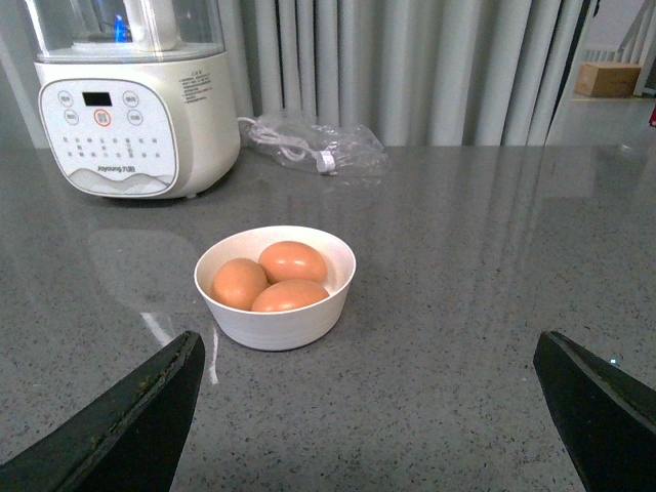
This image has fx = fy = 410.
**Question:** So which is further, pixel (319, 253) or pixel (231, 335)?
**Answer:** pixel (319, 253)

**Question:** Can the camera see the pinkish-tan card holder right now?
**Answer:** no

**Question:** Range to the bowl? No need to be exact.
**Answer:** about 26 centimeters

